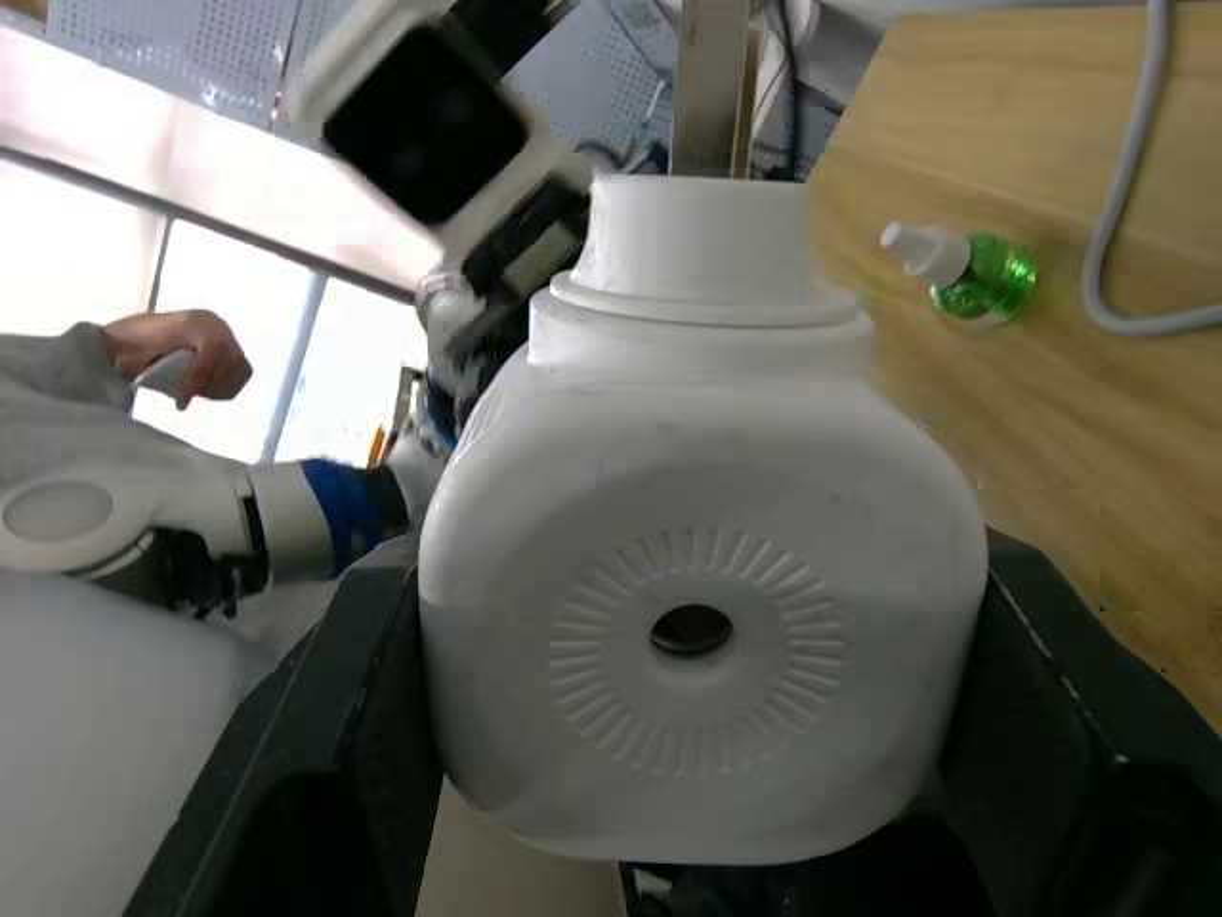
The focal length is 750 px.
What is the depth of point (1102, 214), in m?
0.333
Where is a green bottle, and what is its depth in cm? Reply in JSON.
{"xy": [978, 276], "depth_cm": 36.1}
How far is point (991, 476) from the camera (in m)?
0.355
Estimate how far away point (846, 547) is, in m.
0.071
